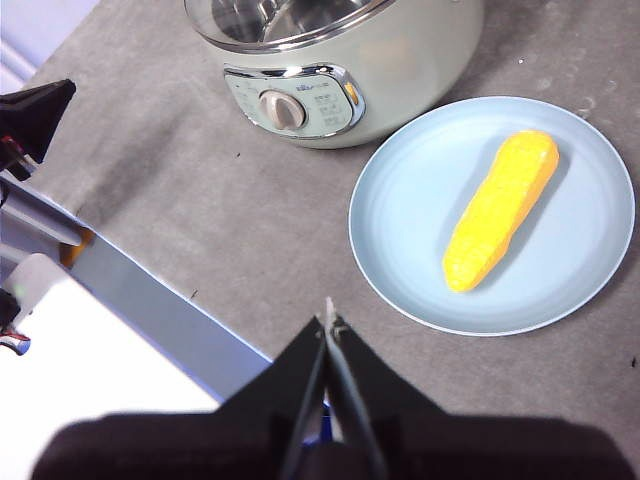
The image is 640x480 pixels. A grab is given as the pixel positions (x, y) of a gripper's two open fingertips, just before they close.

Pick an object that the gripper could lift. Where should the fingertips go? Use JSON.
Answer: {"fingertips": [[461, 208], [535, 238]]}

